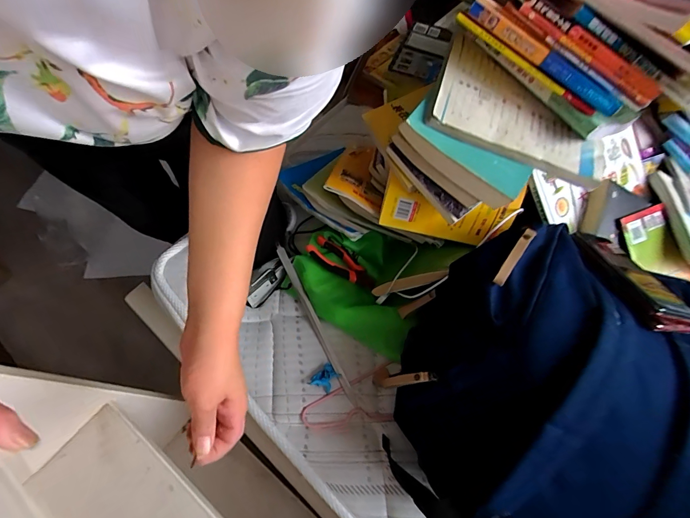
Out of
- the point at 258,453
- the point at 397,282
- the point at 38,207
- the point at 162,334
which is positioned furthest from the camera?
the point at 38,207

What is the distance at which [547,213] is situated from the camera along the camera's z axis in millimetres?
563

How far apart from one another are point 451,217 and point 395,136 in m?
0.13

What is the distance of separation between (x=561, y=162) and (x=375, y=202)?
262 millimetres

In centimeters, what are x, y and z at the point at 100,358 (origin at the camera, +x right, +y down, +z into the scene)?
(-71.3, 28.9, 100.7)

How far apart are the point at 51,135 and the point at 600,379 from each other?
0.53 meters

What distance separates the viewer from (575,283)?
1.400 ft

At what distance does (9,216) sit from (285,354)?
141.5cm

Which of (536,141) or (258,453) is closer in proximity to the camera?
(536,141)

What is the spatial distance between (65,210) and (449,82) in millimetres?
1256

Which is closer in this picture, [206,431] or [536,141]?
[206,431]

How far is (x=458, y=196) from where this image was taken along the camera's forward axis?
18.83 inches

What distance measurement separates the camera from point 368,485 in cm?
50.6

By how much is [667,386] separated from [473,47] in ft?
1.52

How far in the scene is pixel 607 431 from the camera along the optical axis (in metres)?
0.38

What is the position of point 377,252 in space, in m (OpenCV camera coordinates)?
(0.060, -0.011, 0.646)

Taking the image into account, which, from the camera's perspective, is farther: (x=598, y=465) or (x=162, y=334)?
(x=162, y=334)

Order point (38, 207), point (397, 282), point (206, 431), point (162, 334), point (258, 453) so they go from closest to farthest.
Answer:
1. point (206, 431)
2. point (397, 282)
3. point (162, 334)
4. point (258, 453)
5. point (38, 207)

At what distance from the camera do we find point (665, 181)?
64.6 cm

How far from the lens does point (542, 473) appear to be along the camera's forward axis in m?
0.38

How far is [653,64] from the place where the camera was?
16.96 inches

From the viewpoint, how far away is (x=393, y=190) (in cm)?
54.3

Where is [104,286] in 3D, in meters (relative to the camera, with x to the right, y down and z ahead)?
(-0.768, 0.086, 1.103)
